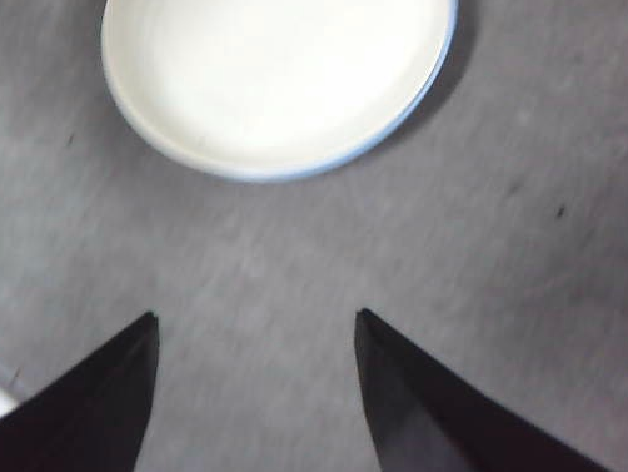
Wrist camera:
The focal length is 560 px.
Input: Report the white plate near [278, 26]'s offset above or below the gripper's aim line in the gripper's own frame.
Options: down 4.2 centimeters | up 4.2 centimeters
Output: up 4.2 centimeters
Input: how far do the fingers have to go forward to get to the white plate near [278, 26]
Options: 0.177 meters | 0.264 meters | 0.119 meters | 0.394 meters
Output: 0.264 meters
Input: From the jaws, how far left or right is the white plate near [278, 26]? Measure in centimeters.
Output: right 1.5 centimeters
